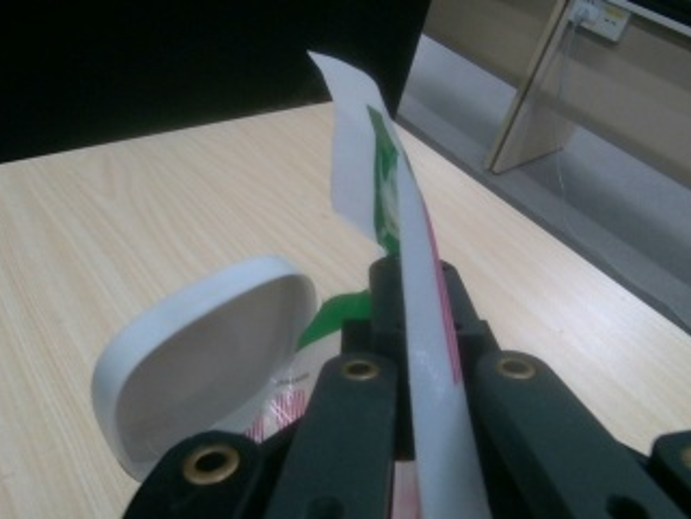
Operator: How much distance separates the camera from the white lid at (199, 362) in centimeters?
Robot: 14.0 cm
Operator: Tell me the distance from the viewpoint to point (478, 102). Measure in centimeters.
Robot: 222.2 cm
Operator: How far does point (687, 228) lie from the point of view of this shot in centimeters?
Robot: 186.9 cm
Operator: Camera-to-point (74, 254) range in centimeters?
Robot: 36.3 cm
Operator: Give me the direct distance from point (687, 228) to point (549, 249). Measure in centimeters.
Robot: 183.1 cm
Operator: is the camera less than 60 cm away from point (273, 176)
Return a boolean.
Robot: True
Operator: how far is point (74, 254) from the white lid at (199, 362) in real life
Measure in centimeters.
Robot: 27.8 cm
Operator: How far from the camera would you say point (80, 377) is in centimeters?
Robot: 29.6 cm
